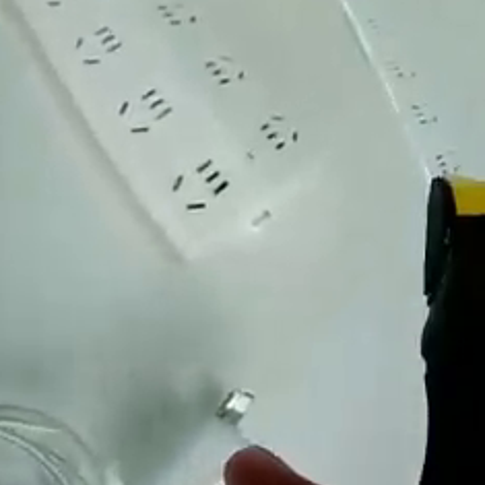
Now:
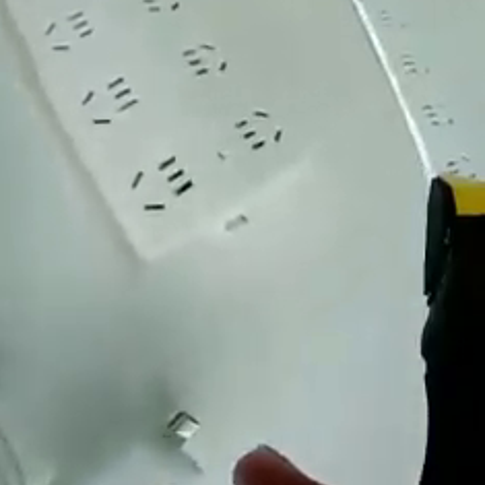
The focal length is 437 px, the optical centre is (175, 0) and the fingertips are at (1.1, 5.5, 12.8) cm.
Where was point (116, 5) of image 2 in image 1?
[139, 19]
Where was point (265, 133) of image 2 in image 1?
[283, 134]
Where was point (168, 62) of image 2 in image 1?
[193, 73]
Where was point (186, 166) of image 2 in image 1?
[221, 167]
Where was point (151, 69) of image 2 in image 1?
[179, 79]
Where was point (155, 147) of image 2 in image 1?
[191, 152]
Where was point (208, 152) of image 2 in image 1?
[238, 154]
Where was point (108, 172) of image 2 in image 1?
[147, 178]
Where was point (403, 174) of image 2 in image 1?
[403, 175]
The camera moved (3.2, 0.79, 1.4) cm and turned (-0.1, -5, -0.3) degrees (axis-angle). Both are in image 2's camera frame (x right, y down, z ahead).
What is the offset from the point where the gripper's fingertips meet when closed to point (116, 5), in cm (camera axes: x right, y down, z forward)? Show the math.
In image 1: (139, 19)
Lens distortion: small
Corrected for the turn = (139, 19) rotated by (0.1, 5, 0.3) degrees = (177, 18)
Disparity in x = 177 - 116 = 61 px
Pixels from centre = 177 - 175 = 2 px
Depth = (focal length * move right - pixels from centre * move ahead) / disparity = (437 * 3.2 - 2 * 1.4) / 61 = (1398.4 - 2.8) / 61 = 1395.6 / 61 = 22.9 cm
Right of the camera = (x - centre x) * depth / focal length = (116 - 175) * 22.9 / 437 = -3.1 cm
Down from the camera = (y - centre y) * depth / focal length = (5 - 0) * 22.9 / 437 = 0.3 cm
From the fingertips = (right, down, depth) - fingertips = (-3.1, 0.3, 22.9) - (1.1, 5.5, 12.8) = (-4.2, -5.2, 10.1) cm
Would closing now pinch that exact spot? no
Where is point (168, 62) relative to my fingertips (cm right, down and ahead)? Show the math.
In image 1: (193, 73)
Lens distortion: small
Corrected for the turn = (193, 73) rotated by (0.1, 5, 0.3) degrees = (231, 73)
Disparity in x = 231 - 168 = 63 px
Pixels from centre = 231 - 175 = 56 px
Depth = (focal length * move right - pixels from centre * move ahead) / disparity = (437 * 3.2 - 56 * 1.4) / 63 = (1398.4 - 78.4) / 63 = 1320 / 63 = 21.0 cm
Right of the camera = (x - centre x) * depth / focal length = (168 - 175) * 21.0 / 437 = -0.3 cm
Down from the camera = (y - centre y) * depth / focal length = (62 - 0) * 21.0 / 437 = 3.0 cm
From the fingertips = (right, down, depth) - fingertips = (-0.3, 3.0, 21.0) - (1.1, 5.5, 12.8) = (-1.4, -2.5, 8.2) cm
Would closing now pinch that exact spot? no
